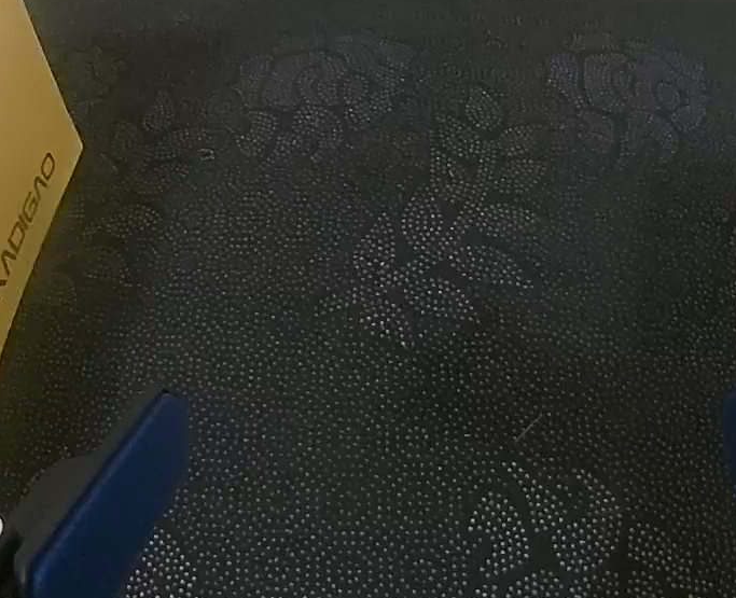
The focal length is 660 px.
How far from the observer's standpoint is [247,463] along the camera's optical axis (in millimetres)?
223

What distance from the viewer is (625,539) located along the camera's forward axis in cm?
20.0

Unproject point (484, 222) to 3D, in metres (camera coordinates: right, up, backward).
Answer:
(0.048, 0.032, -0.271)

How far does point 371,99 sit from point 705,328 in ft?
0.62

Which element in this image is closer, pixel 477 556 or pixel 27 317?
pixel 477 556

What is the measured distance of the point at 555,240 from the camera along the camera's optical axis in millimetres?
265

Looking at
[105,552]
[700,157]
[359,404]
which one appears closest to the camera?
[105,552]

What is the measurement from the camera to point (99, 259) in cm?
27.1

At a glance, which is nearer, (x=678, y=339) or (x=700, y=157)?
(x=678, y=339)

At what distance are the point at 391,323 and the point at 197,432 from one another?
83 mm

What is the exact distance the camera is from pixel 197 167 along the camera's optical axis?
0.969 ft

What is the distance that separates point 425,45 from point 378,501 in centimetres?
23.6

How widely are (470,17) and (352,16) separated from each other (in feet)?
0.22

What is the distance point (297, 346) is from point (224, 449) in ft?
0.16

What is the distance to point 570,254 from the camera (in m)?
0.26

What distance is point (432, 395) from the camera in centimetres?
23.4

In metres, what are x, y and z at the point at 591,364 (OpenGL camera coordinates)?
(0.082, -0.026, -0.235)

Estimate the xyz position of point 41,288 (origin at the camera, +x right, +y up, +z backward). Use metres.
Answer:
(-0.143, 0.000, -0.265)

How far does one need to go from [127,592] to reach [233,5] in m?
0.32

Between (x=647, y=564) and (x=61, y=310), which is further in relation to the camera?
(x=61, y=310)

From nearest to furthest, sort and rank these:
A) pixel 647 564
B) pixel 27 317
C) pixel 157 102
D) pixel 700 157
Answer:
1. pixel 647 564
2. pixel 27 317
3. pixel 700 157
4. pixel 157 102

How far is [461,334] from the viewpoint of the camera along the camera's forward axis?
24.5 cm

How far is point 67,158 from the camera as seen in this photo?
287 millimetres
